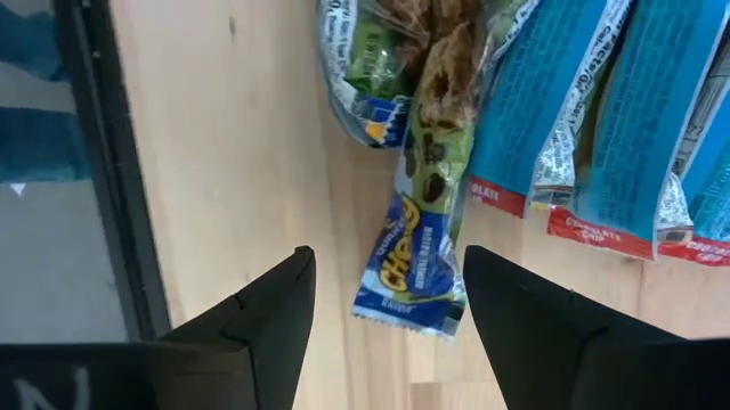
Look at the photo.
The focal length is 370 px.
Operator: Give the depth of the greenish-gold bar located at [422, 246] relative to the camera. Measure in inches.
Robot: 4.3 inches
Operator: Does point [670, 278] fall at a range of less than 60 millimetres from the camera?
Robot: no
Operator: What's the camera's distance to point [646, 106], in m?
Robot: 0.099 metres
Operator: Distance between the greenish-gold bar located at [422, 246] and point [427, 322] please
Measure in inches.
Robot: 1.1 inches
